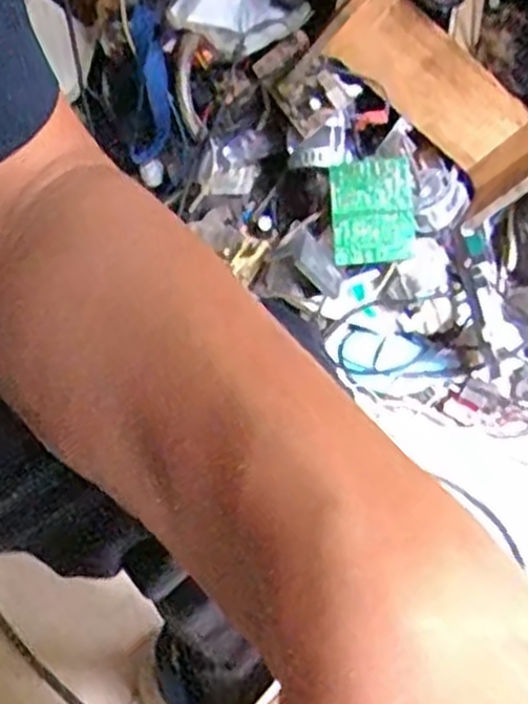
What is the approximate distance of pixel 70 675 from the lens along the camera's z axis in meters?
0.762

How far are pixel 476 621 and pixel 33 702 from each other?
0.717 meters

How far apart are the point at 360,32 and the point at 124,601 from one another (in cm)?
70.9

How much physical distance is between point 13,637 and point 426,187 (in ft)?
2.324

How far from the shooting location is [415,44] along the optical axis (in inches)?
38.37

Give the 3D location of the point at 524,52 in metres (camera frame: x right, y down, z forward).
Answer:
(0.316, -0.366, 1.028)

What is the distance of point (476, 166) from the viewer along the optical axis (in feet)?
3.424

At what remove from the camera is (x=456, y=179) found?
1.052 m

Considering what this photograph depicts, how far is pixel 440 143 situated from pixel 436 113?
0.144ft

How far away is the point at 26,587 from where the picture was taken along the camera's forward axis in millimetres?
811

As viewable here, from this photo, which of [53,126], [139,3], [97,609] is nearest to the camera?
[53,126]

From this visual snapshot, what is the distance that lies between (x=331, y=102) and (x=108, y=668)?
67.9cm

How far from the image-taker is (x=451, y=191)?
3.413 ft

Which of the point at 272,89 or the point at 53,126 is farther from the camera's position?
the point at 272,89

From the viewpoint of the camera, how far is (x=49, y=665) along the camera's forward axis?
76.6 centimetres

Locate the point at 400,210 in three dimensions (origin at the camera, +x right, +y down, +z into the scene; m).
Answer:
(0.159, -0.167, 0.979)

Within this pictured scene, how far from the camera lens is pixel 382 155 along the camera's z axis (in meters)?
1.001

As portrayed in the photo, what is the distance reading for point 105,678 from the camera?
0.760 metres

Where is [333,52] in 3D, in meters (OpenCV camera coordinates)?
(0.086, -0.379, 1.041)

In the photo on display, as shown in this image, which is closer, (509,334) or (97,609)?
(97,609)

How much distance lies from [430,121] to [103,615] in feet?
2.289

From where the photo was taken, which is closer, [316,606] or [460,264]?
[316,606]

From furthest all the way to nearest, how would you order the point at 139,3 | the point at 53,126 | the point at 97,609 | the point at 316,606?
the point at 139,3, the point at 97,609, the point at 53,126, the point at 316,606
